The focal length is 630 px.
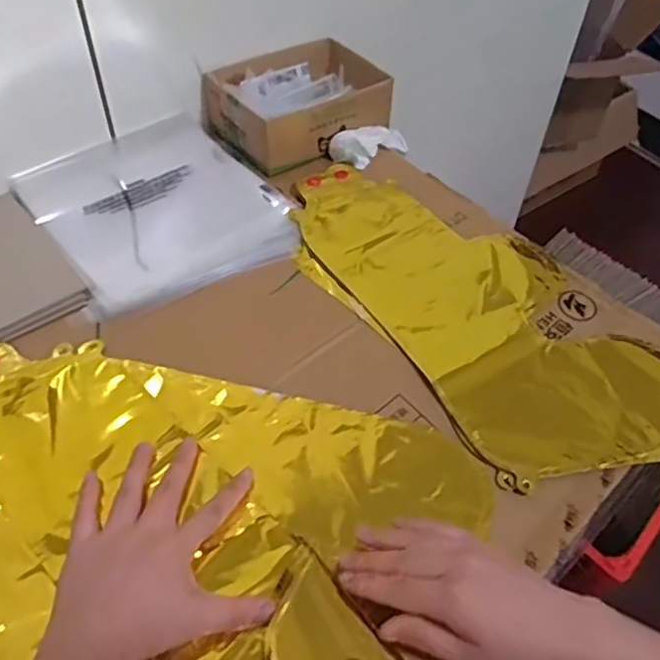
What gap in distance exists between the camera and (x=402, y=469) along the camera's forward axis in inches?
19.48

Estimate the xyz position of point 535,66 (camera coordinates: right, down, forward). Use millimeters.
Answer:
(456, -586, 1338)

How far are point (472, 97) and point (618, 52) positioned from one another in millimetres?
472

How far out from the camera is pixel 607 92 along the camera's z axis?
147.7cm

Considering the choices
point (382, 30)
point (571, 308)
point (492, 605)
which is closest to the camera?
point (492, 605)

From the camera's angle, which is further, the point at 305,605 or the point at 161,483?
the point at 161,483

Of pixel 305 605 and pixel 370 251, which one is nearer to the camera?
pixel 305 605

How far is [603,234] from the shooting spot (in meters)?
2.185

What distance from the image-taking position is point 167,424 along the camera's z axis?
1.657ft

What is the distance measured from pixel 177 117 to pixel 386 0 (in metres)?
0.818

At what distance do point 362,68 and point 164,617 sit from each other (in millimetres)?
627

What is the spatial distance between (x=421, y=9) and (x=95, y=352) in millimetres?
1143

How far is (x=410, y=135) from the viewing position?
1.586m

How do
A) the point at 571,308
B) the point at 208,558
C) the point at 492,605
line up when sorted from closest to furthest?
the point at 492,605, the point at 208,558, the point at 571,308

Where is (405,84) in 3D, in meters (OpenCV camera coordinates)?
(0.183, -0.595, 1.492)

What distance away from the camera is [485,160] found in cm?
156.0

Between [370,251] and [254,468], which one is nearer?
[254,468]

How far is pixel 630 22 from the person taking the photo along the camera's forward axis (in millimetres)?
1543

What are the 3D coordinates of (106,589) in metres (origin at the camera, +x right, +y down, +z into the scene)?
(-0.136, 0.159, 0.416)

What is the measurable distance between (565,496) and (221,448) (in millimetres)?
266

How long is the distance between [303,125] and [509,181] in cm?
100.0

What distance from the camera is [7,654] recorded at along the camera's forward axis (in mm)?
411

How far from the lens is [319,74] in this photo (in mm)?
808
